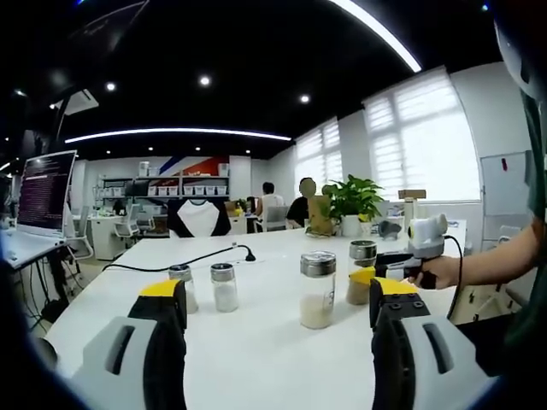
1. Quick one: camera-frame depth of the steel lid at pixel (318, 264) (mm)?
229 millimeters.
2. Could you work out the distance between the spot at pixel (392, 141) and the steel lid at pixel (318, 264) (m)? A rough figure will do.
2.65 meters.
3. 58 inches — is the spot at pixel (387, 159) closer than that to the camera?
No.
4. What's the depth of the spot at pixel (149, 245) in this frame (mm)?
728 millimeters.
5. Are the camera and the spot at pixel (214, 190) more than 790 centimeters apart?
No.
